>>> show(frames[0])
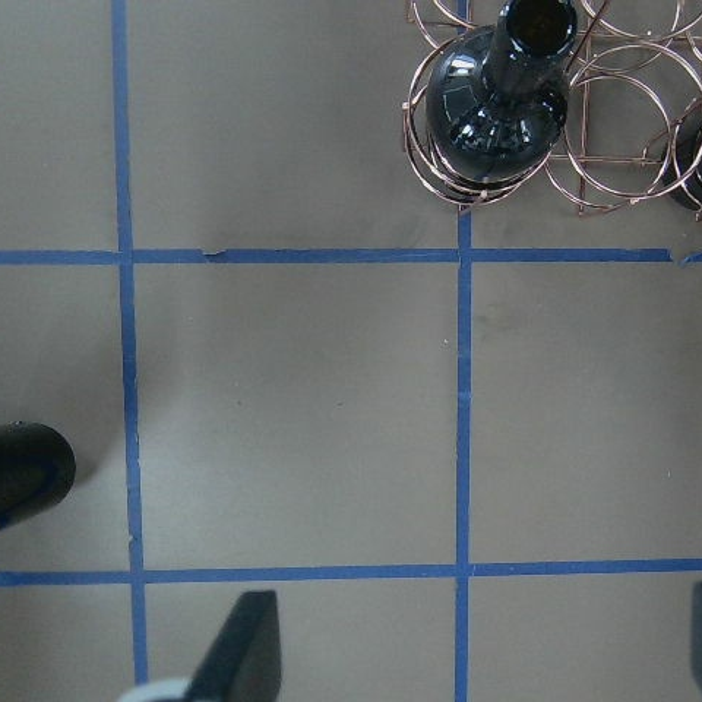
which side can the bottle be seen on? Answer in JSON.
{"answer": "right"}
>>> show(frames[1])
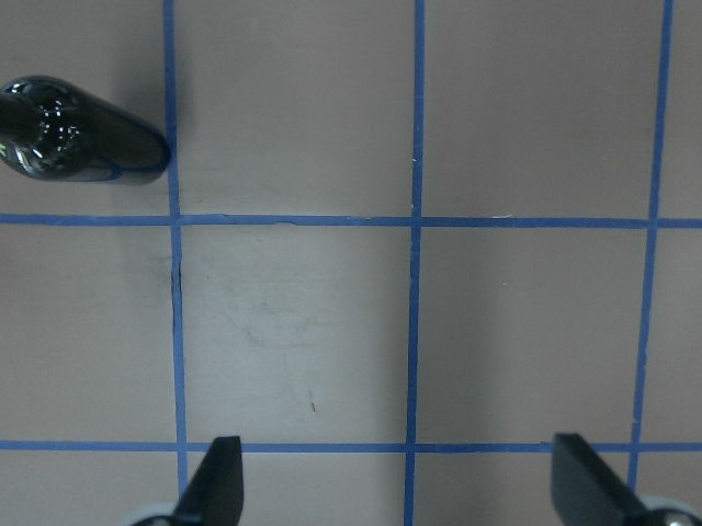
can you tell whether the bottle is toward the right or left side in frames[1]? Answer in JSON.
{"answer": "left"}
